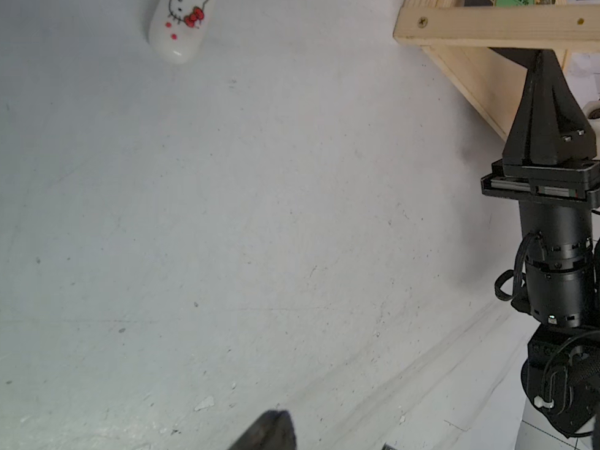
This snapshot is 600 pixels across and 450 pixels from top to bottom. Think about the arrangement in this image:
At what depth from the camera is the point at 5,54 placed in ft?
0.487

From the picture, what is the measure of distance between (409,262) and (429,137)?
0.095 meters

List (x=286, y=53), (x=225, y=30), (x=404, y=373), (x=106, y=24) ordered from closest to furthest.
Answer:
1. (x=106, y=24)
2. (x=225, y=30)
3. (x=286, y=53)
4. (x=404, y=373)

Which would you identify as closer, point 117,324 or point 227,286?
point 117,324

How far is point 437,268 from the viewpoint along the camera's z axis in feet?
1.182

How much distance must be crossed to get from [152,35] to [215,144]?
1.76 inches

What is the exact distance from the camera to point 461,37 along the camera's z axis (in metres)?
0.220

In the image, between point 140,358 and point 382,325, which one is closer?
point 140,358

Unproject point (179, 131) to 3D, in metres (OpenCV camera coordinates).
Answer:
(-0.044, -0.035, 0.184)

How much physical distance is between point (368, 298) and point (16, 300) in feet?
0.616

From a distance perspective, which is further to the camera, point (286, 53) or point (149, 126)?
point (286, 53)

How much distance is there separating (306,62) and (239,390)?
0.526 ft

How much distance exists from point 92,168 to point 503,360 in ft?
1.883

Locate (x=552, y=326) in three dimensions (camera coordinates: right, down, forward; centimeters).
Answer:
(18.0, 7.1, 26.6)

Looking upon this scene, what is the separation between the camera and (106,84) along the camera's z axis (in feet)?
0.541

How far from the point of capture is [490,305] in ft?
1.572

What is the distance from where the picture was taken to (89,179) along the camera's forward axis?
170 millimetres

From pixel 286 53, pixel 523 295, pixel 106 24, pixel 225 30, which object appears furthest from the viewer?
pixel 523 295

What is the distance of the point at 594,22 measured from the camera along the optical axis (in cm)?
16.3

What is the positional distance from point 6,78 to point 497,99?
31.0cm

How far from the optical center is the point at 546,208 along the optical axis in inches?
9.76

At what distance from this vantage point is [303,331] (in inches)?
10.19

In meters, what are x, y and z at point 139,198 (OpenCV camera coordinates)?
(-0.056, -0.010, 0.182)
